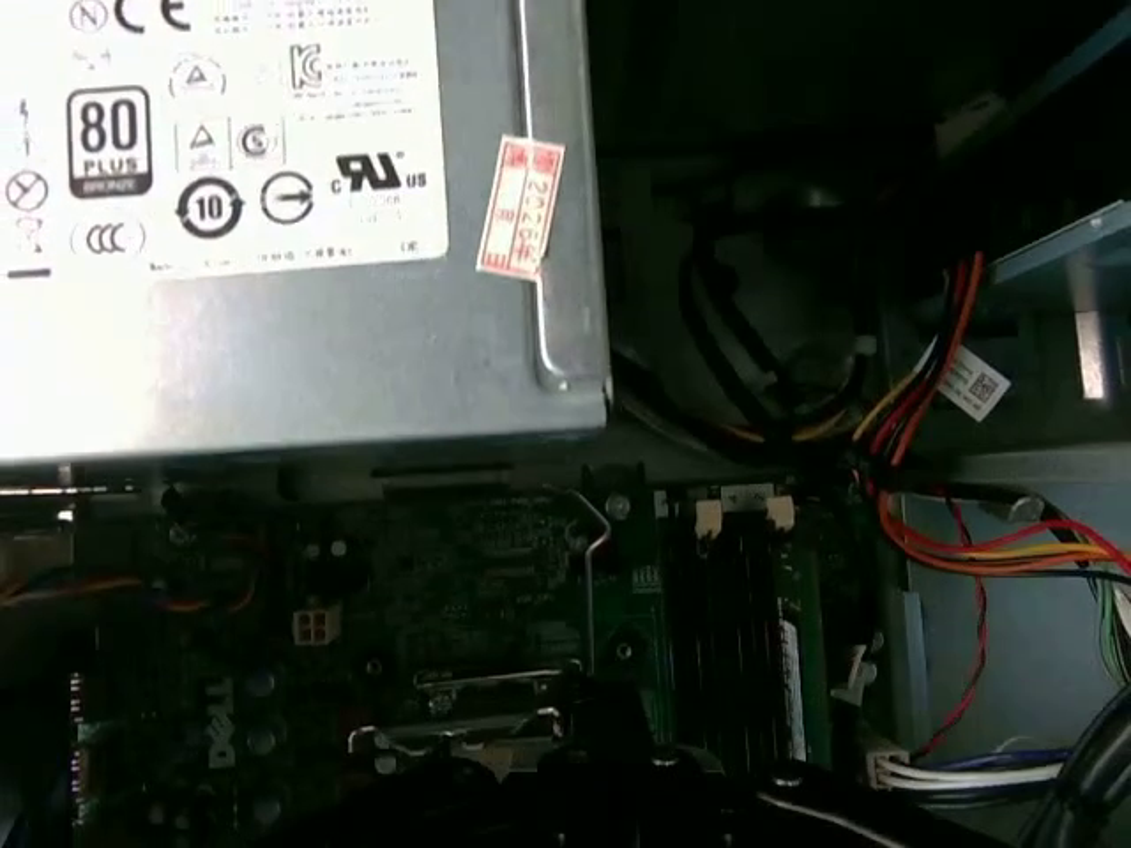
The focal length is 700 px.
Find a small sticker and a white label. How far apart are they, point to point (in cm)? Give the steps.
Small sticker: at (527, 172), depth ≈ 7.4 cm
White label: at (186, 136), depth ≈ 7.4 cm
Offset across the image ≈ 3.7 cm
Depth offset = 7.4 - 7.4 = 0.0 cm
Straight-line distance = √(offset across the image² + depth offset²) = √(3.7² + 0.0²) = 3.7 cm
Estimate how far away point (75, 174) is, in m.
0.073
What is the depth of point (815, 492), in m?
0.208
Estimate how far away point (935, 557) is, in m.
0.186
